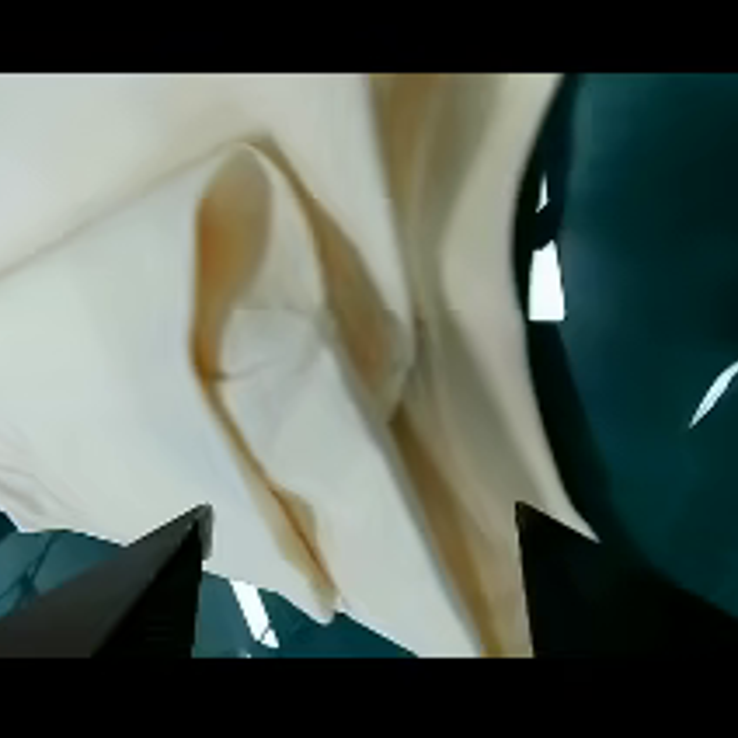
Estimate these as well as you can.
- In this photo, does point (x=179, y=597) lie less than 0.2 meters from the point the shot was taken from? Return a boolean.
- true
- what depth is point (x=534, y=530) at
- ~0.16 meters
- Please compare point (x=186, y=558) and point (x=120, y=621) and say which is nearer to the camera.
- point (x=120, y=621)
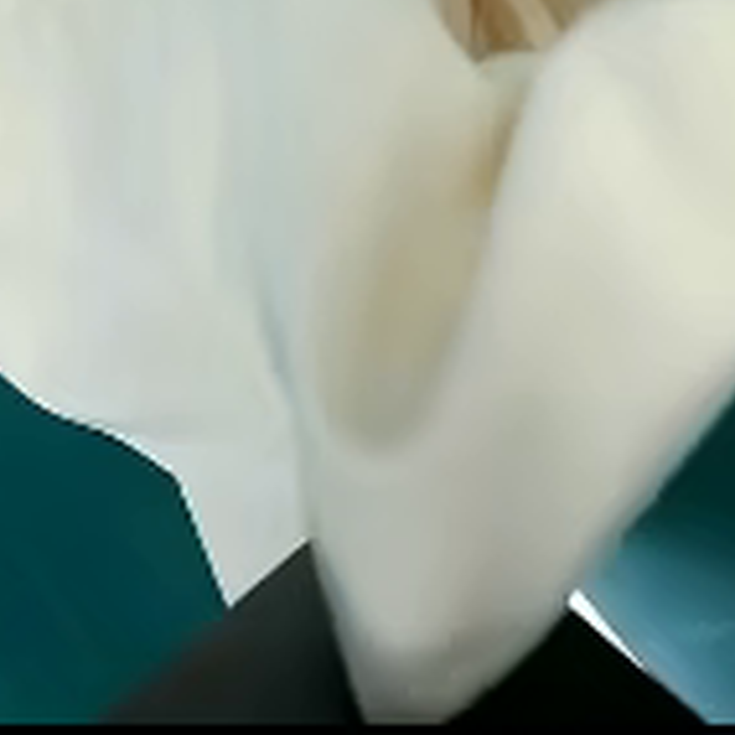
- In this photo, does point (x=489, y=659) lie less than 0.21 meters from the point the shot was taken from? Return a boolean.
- true
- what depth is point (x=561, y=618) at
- ~0.13 meters
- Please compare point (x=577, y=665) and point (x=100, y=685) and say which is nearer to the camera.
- point (x=577, y=665)
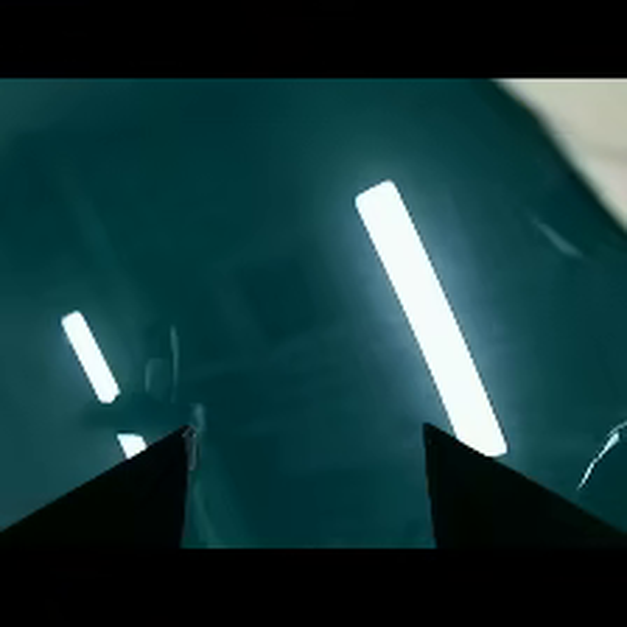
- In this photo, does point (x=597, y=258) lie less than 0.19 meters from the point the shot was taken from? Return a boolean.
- false
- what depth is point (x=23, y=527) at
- ~0.11 meters
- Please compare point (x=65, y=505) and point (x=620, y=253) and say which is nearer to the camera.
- point (x=65, y=505)
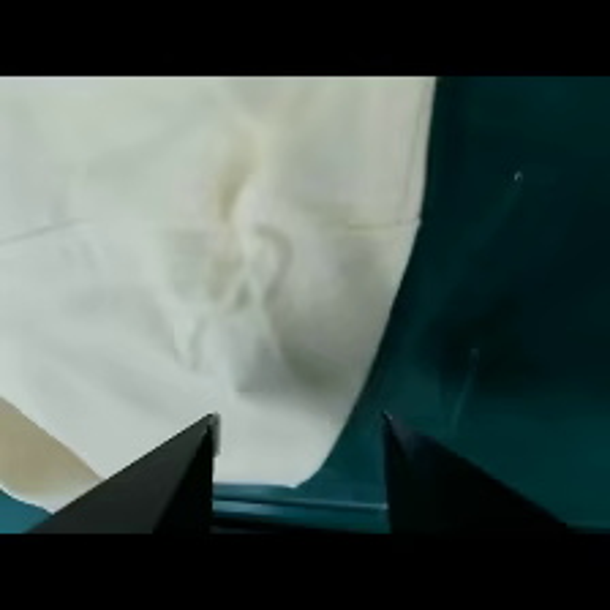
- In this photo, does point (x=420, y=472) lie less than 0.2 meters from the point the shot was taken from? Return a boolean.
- true
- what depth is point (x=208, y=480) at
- ~0.15 meters
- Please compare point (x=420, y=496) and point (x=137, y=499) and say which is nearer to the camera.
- point (x=137, y=499)
